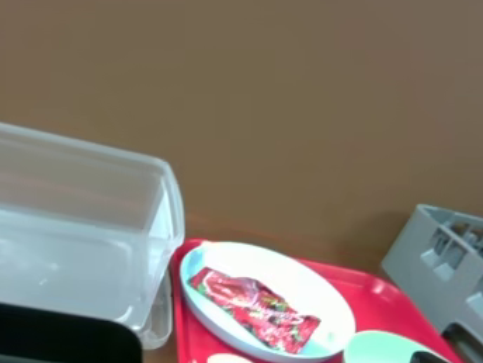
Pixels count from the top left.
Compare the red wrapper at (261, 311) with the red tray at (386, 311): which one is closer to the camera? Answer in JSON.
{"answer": "red wrapper"}

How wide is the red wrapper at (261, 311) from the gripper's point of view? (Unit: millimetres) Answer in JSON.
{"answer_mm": 43}

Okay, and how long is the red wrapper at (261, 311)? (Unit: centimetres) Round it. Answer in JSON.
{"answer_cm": 13}

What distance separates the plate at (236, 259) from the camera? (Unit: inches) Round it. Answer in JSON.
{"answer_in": 21}

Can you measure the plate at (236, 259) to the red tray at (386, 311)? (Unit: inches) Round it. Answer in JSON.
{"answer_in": 7}

